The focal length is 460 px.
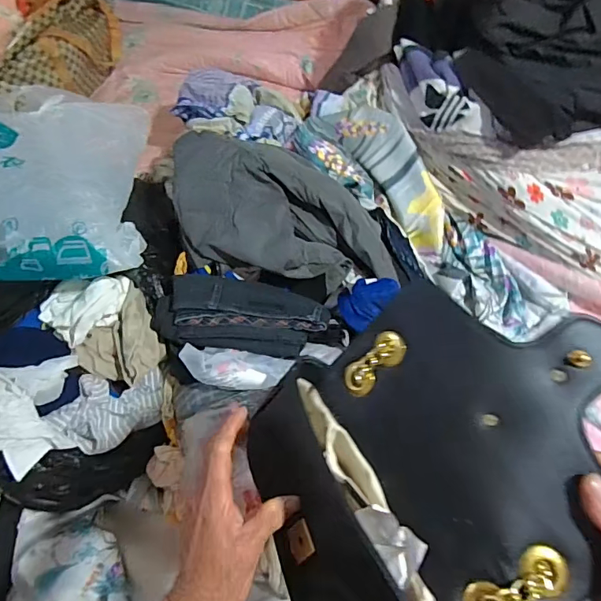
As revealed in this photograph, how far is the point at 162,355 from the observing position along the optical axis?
82.0 centimetres

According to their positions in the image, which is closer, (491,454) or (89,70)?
(491,454)

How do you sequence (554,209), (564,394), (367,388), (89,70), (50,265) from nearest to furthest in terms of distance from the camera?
(564,394)
(367,388)
(50,265)
(554,209)
(89,70)

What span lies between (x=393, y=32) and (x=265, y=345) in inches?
31.08

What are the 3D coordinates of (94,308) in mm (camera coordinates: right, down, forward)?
(-328, 10, 724)

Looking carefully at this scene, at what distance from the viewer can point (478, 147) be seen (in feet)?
2.851

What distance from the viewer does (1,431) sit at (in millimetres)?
682

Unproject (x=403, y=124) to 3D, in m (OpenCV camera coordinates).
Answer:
(0.222, -0.385, 0.978)

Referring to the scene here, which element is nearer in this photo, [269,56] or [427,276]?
[427,276]

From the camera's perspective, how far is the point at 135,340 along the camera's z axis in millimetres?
738

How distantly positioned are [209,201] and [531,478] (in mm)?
679

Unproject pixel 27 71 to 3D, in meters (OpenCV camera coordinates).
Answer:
(-0.693, -0.584, 1.102)

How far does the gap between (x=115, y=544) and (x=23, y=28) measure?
45.47 inches

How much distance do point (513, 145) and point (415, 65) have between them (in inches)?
10.02

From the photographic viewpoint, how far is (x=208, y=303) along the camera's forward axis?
30.14 inches

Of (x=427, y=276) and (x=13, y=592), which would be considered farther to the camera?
(x=427, y=276)

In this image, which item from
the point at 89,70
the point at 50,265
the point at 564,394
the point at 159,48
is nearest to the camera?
the point at 564,394

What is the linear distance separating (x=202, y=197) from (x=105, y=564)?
62.3cm

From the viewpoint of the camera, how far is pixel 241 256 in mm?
791

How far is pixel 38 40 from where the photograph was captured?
110.3cm

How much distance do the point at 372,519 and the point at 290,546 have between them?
8.4cm

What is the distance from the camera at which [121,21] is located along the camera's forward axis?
150.7 centimetres

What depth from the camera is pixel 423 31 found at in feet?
3.132
